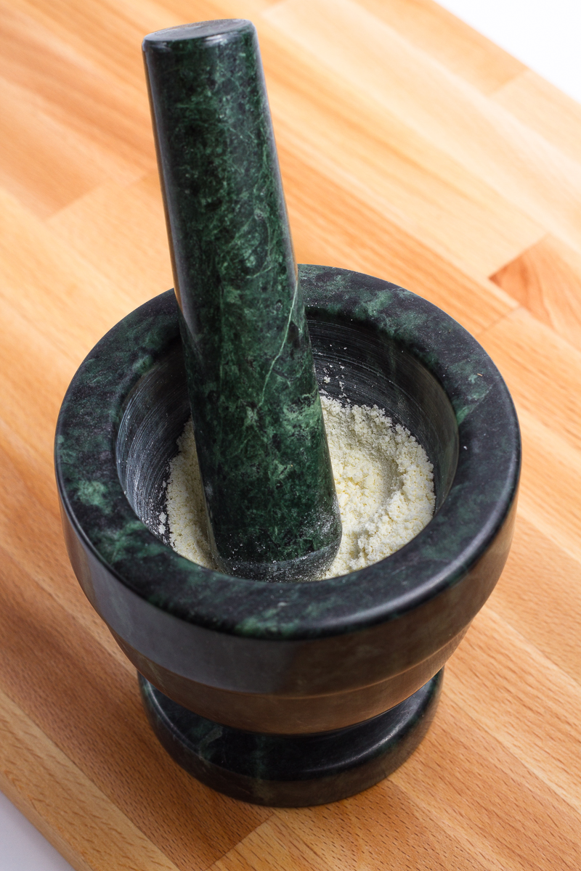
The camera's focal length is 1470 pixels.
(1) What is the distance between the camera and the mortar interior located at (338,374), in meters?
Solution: Roughly 0.36 meters from the viewpoint.
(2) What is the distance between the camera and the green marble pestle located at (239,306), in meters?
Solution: Roughly 0.31 meters from the viewpoint.
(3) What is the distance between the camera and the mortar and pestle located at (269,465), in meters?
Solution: Roughly 0.33 meters from the viewpoint.
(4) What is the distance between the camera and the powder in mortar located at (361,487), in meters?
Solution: Roughly 0.36 meters from the viewpoint.
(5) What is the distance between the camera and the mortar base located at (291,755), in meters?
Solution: Roughly 0.36 meters from the viewpoint.
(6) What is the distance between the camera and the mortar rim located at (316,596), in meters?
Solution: Roughly 0.30 meters from the viewpoint.
